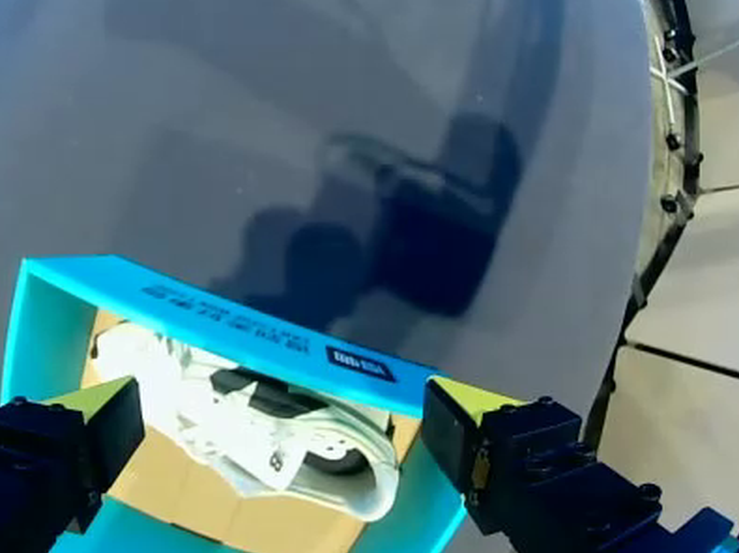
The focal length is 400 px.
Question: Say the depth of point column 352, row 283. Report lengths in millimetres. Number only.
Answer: 380

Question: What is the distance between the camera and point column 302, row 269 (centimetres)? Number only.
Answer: 37.1

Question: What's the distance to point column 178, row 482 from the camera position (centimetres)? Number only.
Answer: 36.0

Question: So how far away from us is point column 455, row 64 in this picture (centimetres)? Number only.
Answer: 38.4

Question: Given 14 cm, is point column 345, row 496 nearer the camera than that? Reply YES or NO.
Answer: NO

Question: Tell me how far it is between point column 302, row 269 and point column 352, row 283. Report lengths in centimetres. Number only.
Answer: 5.0

